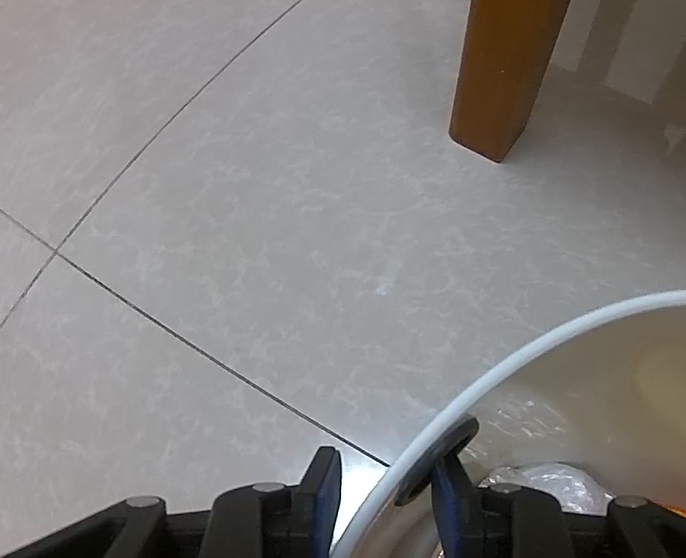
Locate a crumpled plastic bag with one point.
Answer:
(538, 479)

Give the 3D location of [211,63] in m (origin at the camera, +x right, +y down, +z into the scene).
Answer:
(-0.134, -0.216, 0.544)

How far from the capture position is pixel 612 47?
1.785ft

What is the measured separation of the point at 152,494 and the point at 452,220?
30.4 cm

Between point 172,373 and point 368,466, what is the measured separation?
0.16 meters

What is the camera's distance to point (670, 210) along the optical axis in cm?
45.0

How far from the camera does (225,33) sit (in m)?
0.56

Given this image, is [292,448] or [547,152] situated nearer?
[292,448]

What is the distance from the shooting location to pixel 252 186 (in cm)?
47.4

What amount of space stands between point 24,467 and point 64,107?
0.36m

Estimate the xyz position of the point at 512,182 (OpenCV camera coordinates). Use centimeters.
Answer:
(14.1, -8.2, 46.6)

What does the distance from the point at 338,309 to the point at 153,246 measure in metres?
0.16

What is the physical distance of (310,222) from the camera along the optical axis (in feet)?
1.50

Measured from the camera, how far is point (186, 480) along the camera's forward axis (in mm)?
372

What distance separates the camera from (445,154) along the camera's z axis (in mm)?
481

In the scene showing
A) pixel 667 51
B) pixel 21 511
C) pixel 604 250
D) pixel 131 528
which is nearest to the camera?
pixel 131 528

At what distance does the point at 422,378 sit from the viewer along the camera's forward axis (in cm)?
39.7

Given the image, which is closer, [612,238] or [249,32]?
[612,238]
